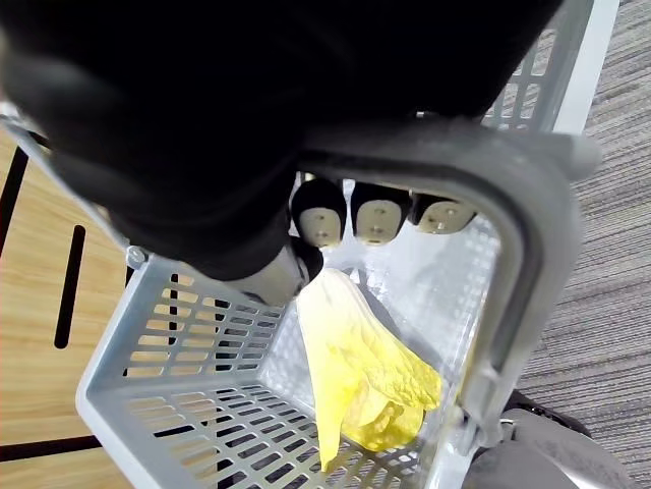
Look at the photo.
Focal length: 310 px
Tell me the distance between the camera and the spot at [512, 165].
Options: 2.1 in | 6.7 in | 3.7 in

2.1 in

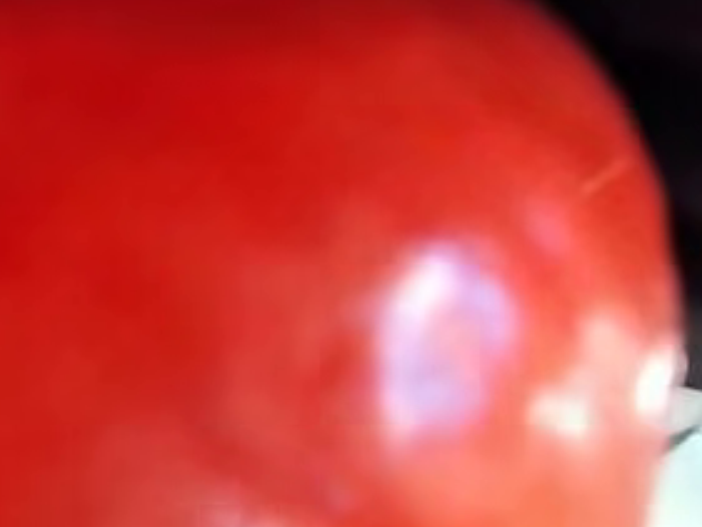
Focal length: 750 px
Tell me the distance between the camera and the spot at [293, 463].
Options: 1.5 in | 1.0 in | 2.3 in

2.3 in

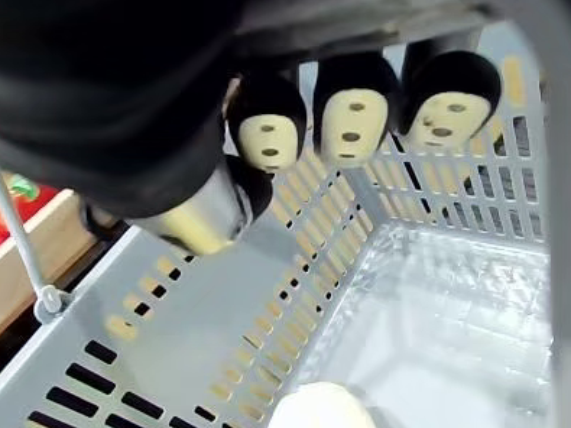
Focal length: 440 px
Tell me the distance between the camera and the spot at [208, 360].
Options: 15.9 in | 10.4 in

10.4 in

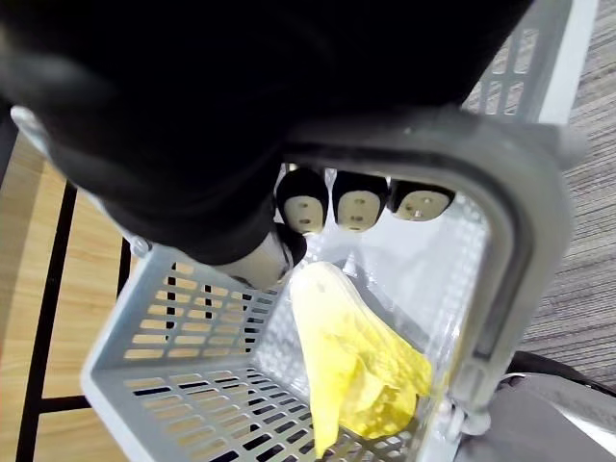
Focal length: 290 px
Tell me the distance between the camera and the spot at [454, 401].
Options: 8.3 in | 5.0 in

5.0 in

